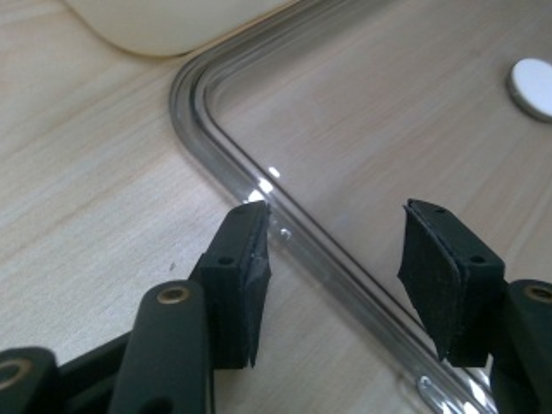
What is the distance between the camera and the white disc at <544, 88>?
0.169 m
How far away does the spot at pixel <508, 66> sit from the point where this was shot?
0.181 m
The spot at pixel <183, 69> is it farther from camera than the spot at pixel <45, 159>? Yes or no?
yes
